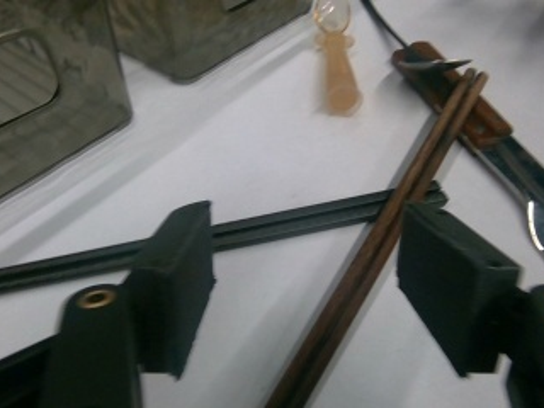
Operator: What's the additional depth of the point at (24,87) compared with the brown chopsticks at (371,254)? Round it. Write numbers in words.
Robot: six centimetres
Operator: What's the additional depth of the black chopsticks at (288,223) compared with the point at (26,337)? Round it. Write numbers in words.
Robot: three centimetres
Operator: What's the additional depth of the point at (152,36) compared with the point at (354,289)? Round it. Write numbers in words.
Robot: seven centimetres
